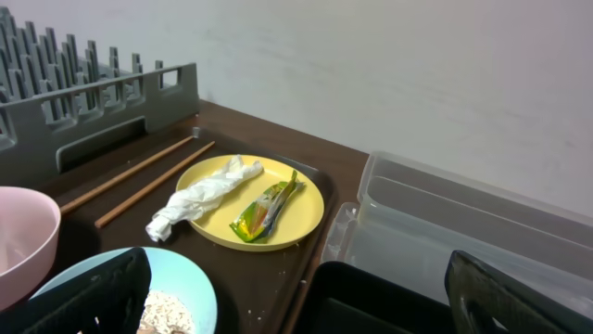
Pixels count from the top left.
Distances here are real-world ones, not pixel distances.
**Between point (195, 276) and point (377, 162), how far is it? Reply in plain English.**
Point (377, 162) and point (195, 276) are 24.2cm apart.

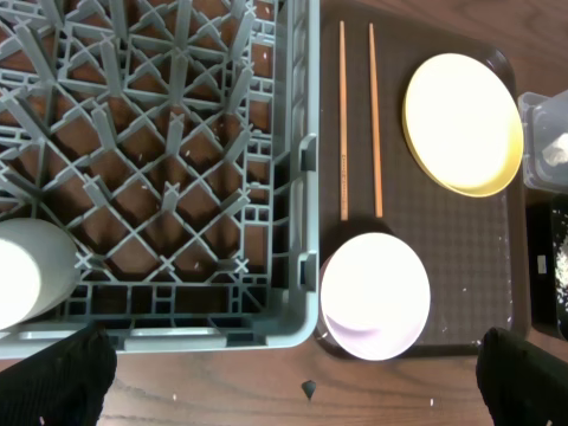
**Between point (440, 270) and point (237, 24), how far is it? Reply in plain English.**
Point (237, 24) and point (440, 270) are 35.6cm apart.

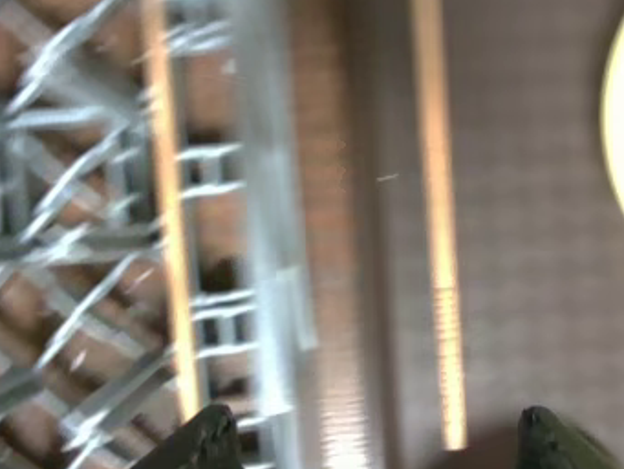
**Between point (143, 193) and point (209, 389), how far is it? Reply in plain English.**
Point (209, 389) and point (143, 193) are 8.6cm apart.

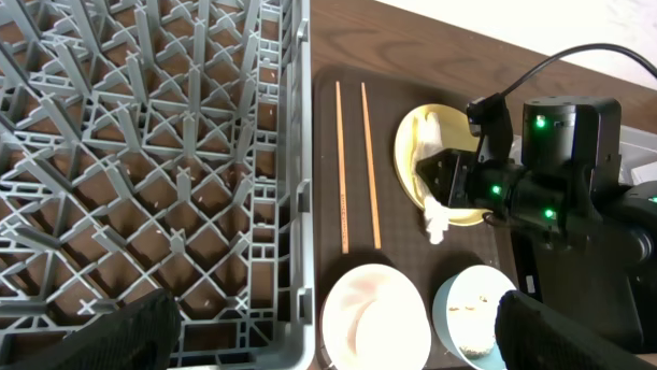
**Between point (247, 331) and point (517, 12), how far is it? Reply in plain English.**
Point (517, 12) and point (247, 331) are 66.1cm apart.

